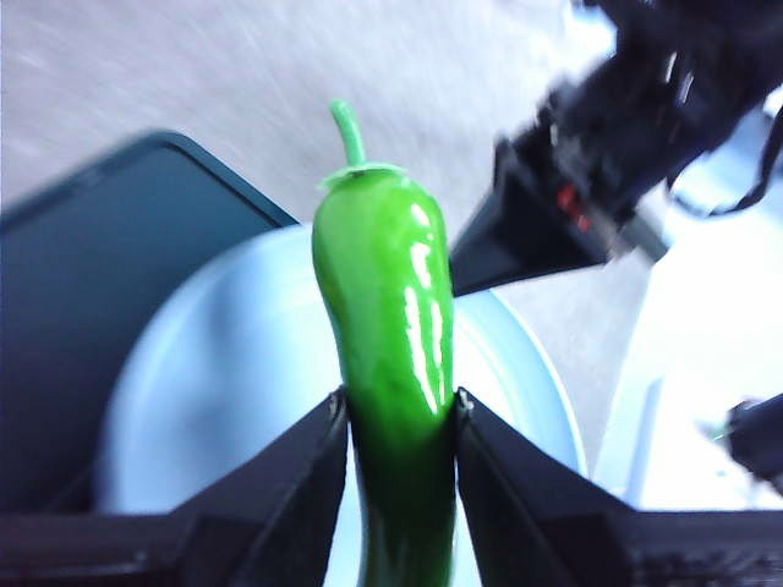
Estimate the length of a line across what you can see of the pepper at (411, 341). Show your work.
Actual size: about 2.5 cm
Opposite edges: (338, 349), (453, 337)
Apparent size = sqrt((453 - 338)^2 + (349 - 337)^2) = 116 px
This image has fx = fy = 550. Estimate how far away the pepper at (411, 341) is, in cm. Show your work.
Depth = focal length * actual size / apparent size = 550 * 2.5 / 116 = 11.9 cm
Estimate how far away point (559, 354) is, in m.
0.436
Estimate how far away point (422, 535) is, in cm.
9.5
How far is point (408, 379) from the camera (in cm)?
11.0
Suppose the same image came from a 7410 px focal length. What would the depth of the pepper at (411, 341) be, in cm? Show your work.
Depth = focal length * actual size / apparent size = 7410 * 2.5 / 116 = 159.7 cm
